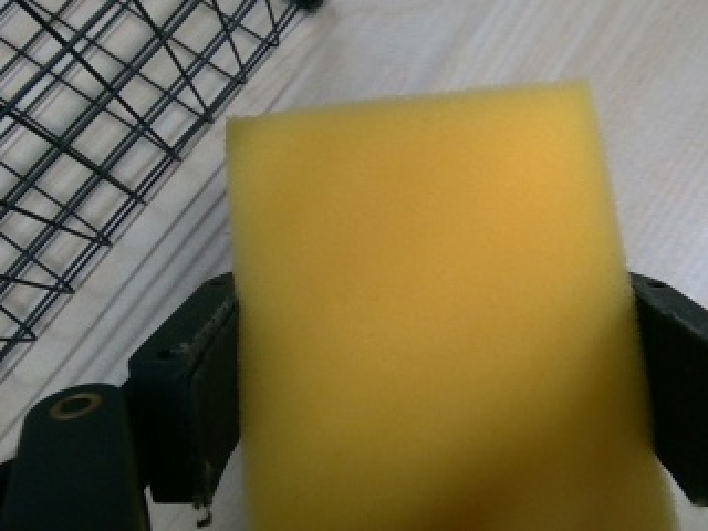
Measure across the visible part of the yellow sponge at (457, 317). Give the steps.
Real size ~ 7.0 cm
Edge pixels: (239, 333), (632, 305)
Apparent size = sqrt((632 - 239)**2 + (333 - 305)**2) = 394 px
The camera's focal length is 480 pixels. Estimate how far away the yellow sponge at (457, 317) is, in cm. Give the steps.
Depth = focal length * real size / apparent size = 480 * 7.0 / 394 = 8.5 cm
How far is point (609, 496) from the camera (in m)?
0.079
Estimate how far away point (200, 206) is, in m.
0.120
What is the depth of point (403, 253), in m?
0.085
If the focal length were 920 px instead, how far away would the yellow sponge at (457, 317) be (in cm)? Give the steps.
Depth = focal length * real size / apparent size = 920 * 7.0 / 394 = 16.3 cm
